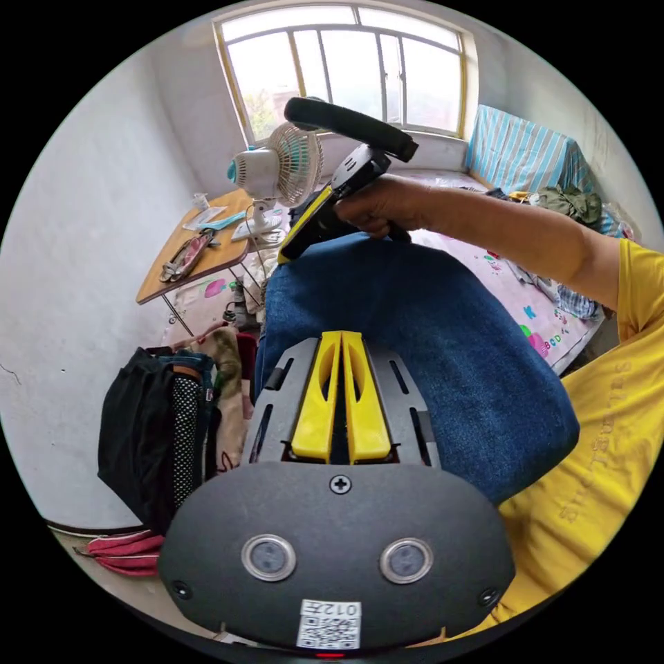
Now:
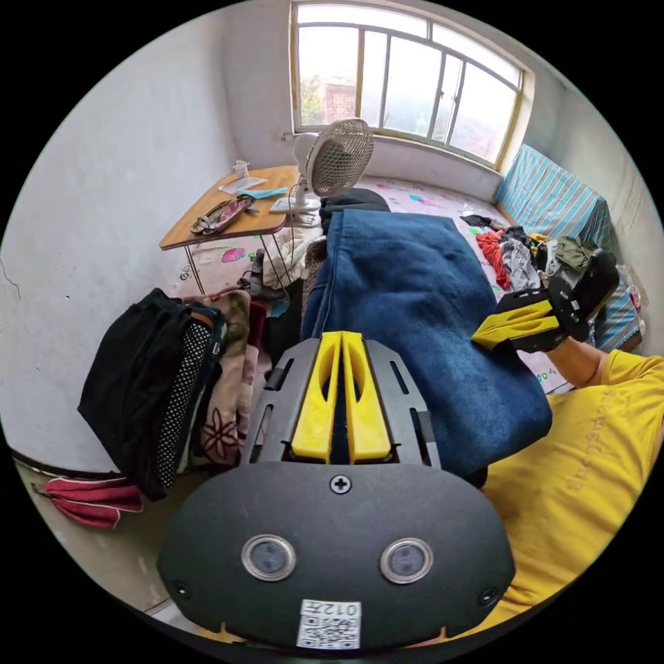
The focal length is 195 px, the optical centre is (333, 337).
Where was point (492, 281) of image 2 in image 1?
[482, 252]
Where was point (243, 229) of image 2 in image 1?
[209, 267]
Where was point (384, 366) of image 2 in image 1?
moved
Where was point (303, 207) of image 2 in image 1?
[264, 227]
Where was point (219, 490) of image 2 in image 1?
on the gripper
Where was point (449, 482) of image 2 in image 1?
on the gripper
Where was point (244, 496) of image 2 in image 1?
on the gripper
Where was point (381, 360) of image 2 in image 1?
moved
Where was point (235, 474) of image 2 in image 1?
on the gripper
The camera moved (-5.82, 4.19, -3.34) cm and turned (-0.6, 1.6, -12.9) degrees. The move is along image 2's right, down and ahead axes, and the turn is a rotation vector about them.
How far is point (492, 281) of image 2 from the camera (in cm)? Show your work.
In image 1: (482, 252)
Lens distortion: too large to triangulate
Estimated depth: about 97.8 cm
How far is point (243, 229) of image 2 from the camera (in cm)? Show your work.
In image 1: (209, 267)
Lens distortion: too large to triangulate
Estimated depth: about 56.9 cm
